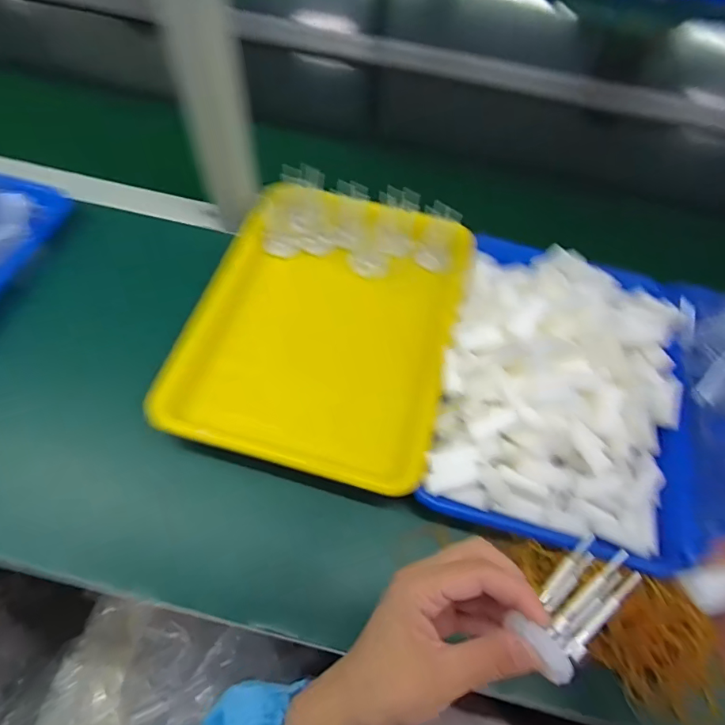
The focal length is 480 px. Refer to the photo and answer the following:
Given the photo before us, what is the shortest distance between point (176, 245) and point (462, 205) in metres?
1.091

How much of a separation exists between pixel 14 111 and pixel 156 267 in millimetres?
1141

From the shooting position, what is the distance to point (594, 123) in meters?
1.247

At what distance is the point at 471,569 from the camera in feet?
0.854

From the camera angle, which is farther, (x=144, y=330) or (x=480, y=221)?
(x=480, y=221)

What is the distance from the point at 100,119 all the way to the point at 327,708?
169.2 cm

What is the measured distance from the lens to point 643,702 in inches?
14.77

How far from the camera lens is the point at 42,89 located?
135.3 cm

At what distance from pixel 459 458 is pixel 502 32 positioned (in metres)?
1.377

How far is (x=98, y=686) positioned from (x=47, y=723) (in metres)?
0.080

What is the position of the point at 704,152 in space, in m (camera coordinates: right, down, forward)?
(0.786, -0.484, 1.086)

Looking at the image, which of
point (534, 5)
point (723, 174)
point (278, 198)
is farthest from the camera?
point (534, 5)

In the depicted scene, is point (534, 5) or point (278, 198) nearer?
point (278, 198)

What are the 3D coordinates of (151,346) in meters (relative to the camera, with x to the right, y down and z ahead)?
(-0.281, -0.022, 0.640)

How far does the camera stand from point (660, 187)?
126.7 cm

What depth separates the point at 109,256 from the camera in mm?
600

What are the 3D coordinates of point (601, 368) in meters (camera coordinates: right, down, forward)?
(0.231, 0.006, 0.457)

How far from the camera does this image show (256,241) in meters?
0.560

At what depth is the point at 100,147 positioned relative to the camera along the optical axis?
4.850 ft

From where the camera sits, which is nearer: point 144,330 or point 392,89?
point 144,330

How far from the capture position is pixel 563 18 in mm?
1136

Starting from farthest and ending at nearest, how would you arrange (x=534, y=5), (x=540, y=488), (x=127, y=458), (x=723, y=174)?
(x=534, y=5) → (x=723, y=174) → (x=127, y=458) → (x=540, y=488)

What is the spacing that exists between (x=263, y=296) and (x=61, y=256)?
0.253 meters
